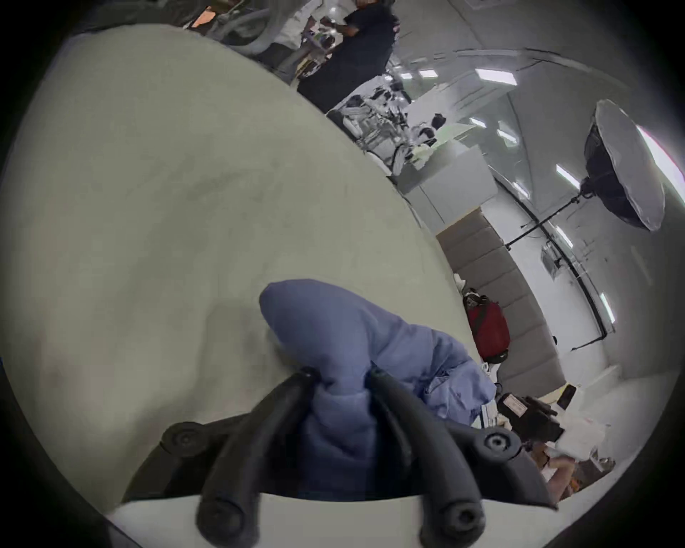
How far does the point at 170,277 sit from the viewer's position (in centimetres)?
11.5

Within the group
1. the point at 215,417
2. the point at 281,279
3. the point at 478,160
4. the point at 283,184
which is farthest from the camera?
the point at 478,160

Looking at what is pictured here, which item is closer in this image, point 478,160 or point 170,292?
point 170,292

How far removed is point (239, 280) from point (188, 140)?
207mm

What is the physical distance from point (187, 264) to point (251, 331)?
0.249 feet

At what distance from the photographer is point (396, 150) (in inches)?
101.94

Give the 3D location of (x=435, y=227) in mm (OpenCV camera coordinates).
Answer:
(1677, -855, 3413)

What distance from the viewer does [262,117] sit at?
1.182 ft

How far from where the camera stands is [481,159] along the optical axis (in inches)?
94.48

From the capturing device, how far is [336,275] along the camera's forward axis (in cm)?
28.0

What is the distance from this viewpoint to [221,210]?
180mm

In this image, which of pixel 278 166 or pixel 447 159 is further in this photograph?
pixel 447 159

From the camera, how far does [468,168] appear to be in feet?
8.401

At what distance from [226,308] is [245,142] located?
28.6 centimetres

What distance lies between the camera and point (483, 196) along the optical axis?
2820mm

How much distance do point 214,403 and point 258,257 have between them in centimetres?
14.0

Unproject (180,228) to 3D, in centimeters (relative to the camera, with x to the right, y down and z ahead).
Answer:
(-14.0, -3.9, 13.6)

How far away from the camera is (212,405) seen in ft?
0.339

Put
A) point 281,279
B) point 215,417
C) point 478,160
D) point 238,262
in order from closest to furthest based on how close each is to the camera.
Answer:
1. point 215,417
2. point 238,262
3. point 281,279
4. point 478,160

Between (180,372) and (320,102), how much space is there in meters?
1.578

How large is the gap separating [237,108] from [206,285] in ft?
1.351

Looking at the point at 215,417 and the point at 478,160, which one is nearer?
the point at 215,417

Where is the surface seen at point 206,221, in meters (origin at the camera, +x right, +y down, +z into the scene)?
(-0.129, -0.050, 0.160)
